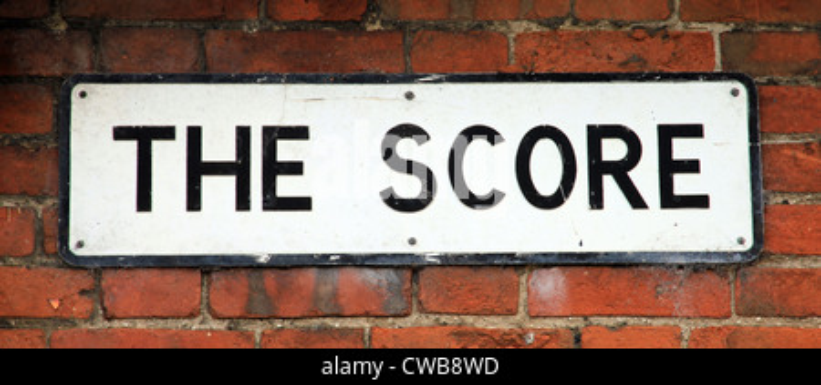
Question: Tell me how long the weathered brick at (628, 292) is, end to end.
Answer: Approximately 213mm.

Question: Tell me how long the red brick at (150, 338) is, end to end.
Answer: Approximately 213mm.

Question: Tell me how long the street sign at (409, 172) is, end to end.
Answer: Approximately 733mm.

Question: I want to know how far the weathered brick at (628, 292) is from the camera.
Answer: Approximately 1184mm.

Question: How far does the camera sit from the street sign at (409, 172)?
Answer: Approximately 1176mm.

